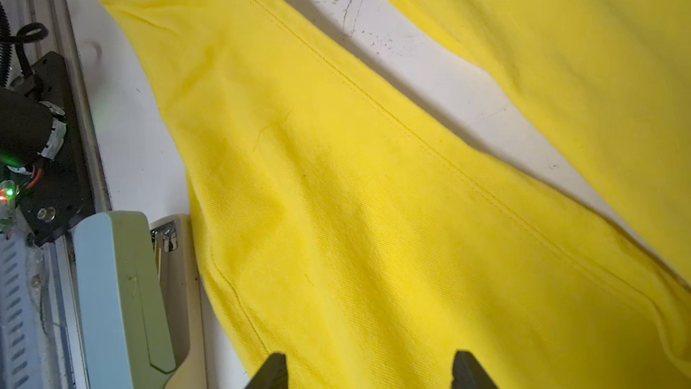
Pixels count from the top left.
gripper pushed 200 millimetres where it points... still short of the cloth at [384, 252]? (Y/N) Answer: N
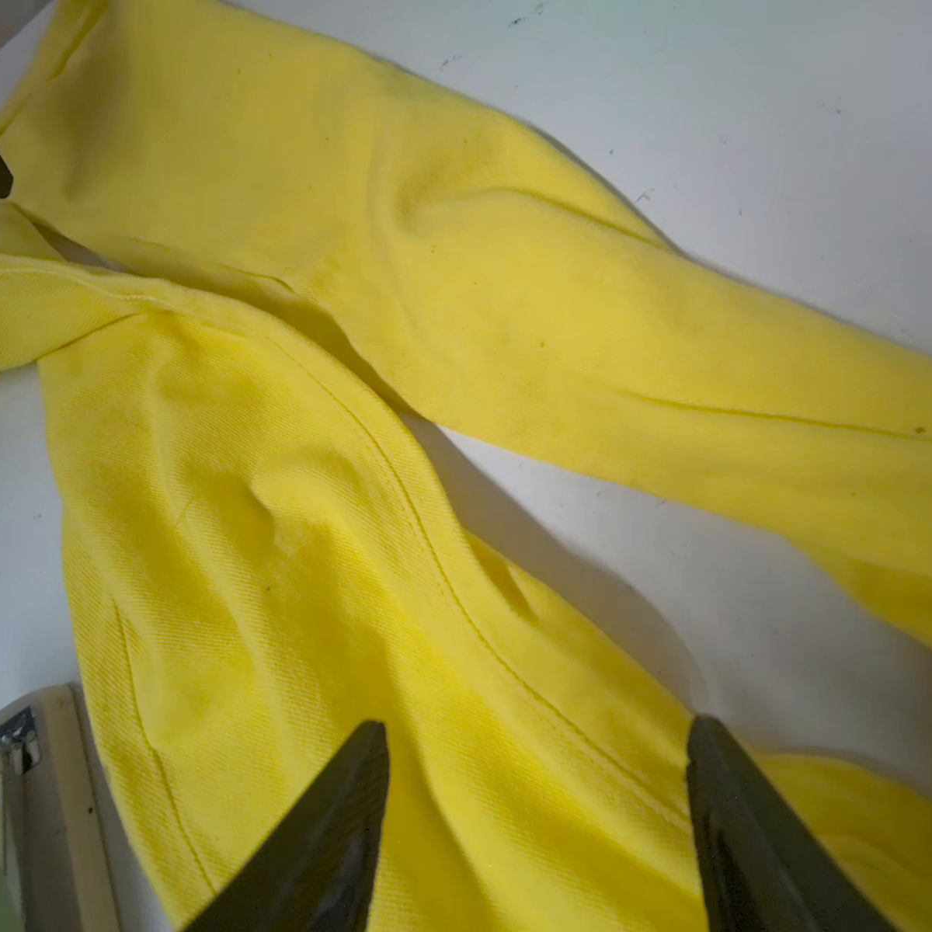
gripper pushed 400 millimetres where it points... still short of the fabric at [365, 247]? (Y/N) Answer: N
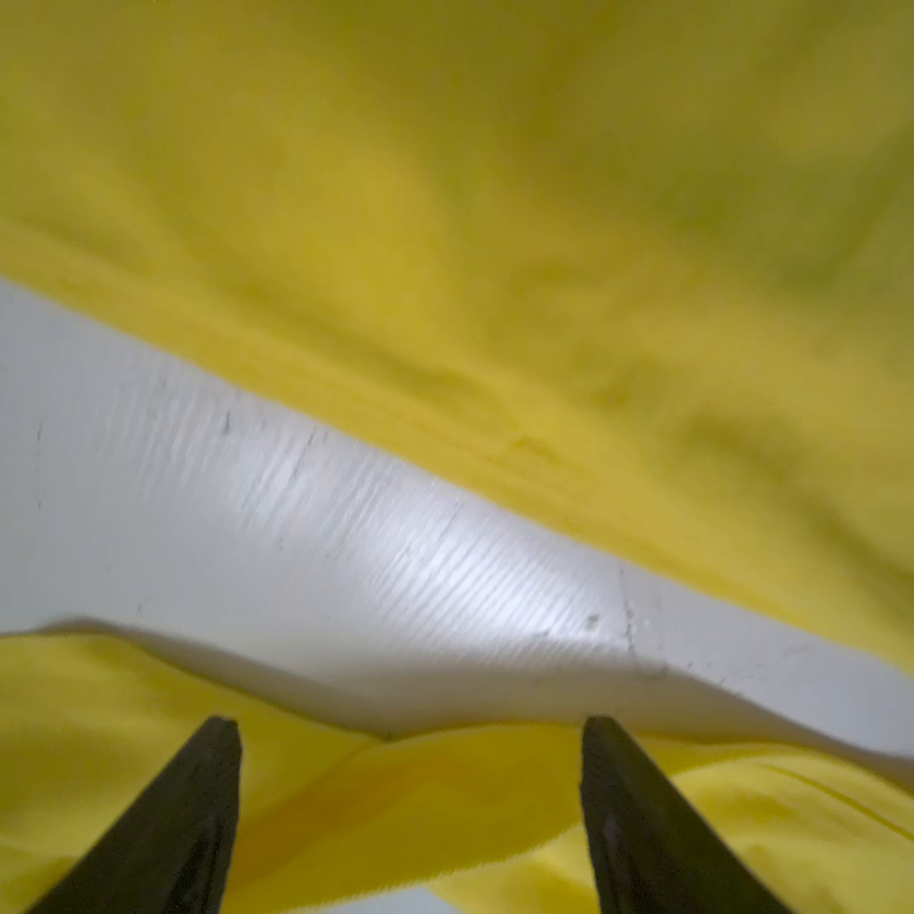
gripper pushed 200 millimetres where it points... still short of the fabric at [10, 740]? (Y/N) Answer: N
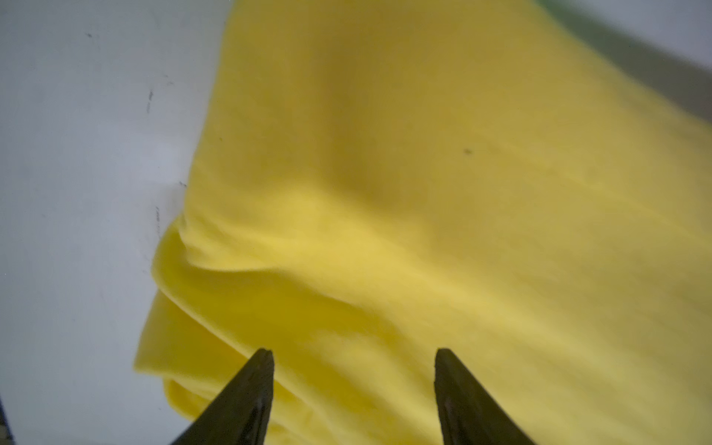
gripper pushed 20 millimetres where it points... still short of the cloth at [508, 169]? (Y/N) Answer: Y
